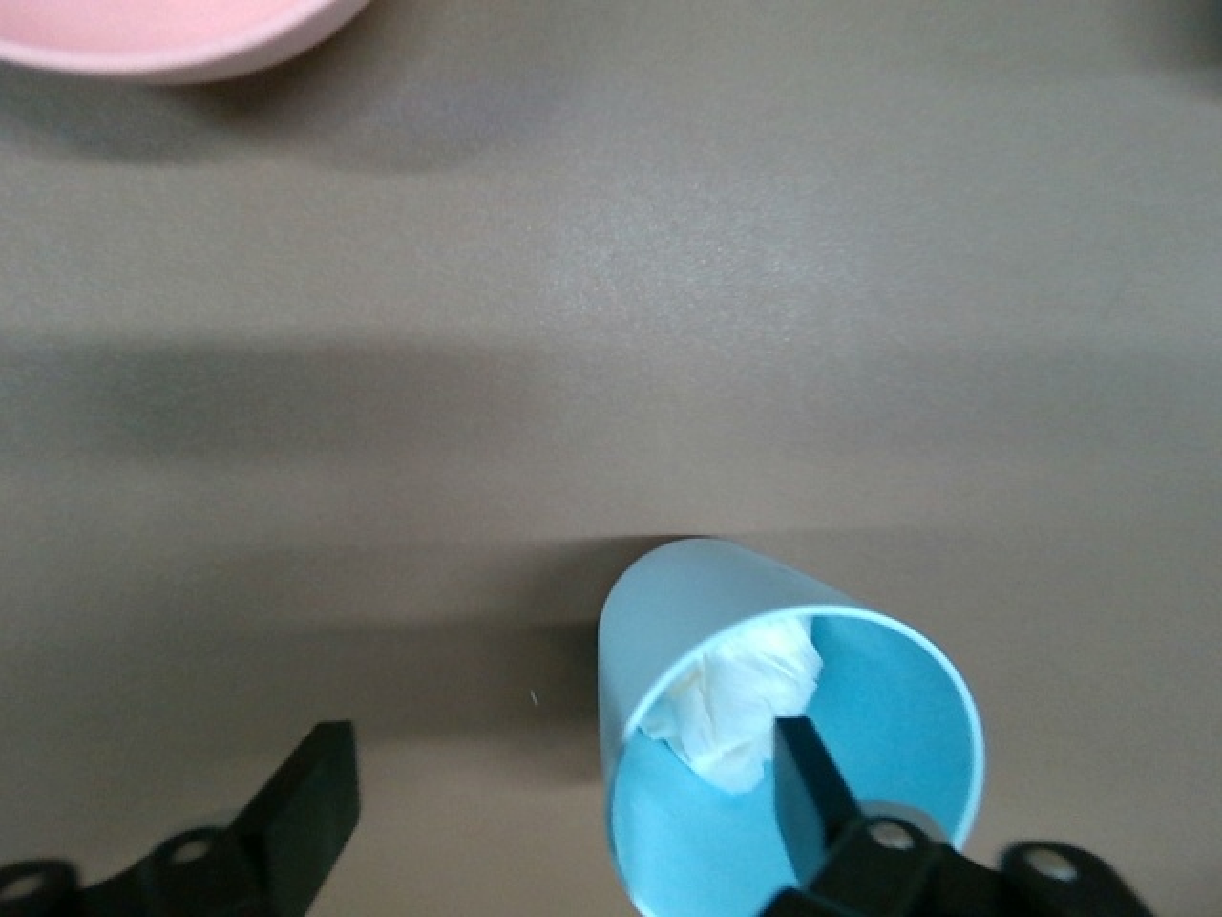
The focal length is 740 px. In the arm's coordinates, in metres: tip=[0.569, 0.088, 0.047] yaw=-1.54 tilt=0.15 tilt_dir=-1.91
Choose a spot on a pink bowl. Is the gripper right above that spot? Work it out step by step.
Pink bowl: pixel (125, 39)
Spot straight below the gripper: (553, 644)
Error right in the image ≈ -0.084 m
Error up in the image ≈ 0.146 m
Image right, in the arm's axes = (cos(yaw), sin(yaw)) = (cos(-1.54), sin(-1.54)) = (0.031, -1.000)
Image up, in the arm's axes = (-sin(yaw), cos(yaw)) = (1.000, 0.031)
Move = error right × image right + error up × image up = -0.084 × (0.031, -1.000) + 0.146 × (1.000, 0.031) = (0.143, 0.089) m
New position = tip + move = (0.569, 0.088) + (0.143, 0.089) = (0.712, 0.177) m
Length of the move = √(0.143² + 0.089²) = 0.168 m
Lined up (within 0.02 m)? 0.168 ≥ 0.02, so no
